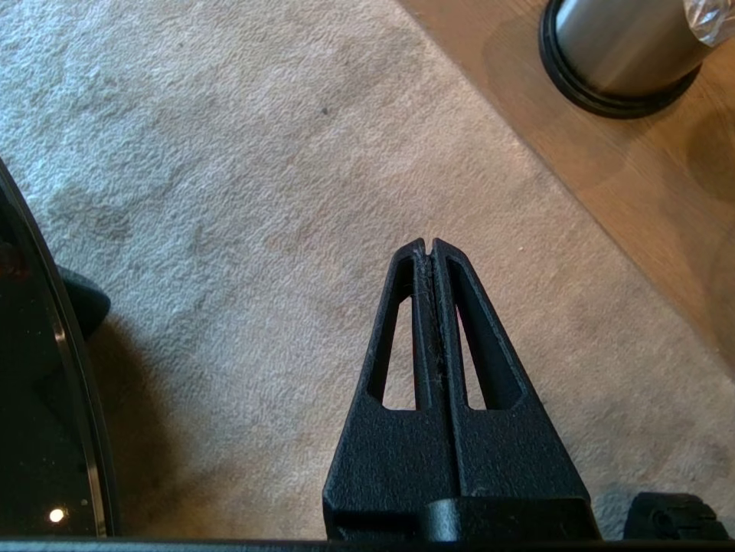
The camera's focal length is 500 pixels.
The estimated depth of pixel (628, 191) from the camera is 0.68 m.
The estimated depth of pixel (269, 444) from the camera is 0.66 m.
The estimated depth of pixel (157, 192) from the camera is 0.70 m.
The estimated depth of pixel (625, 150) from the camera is 0.69 m.
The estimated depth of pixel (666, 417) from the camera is 0.64 m.
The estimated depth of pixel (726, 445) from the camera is 0.63 m.
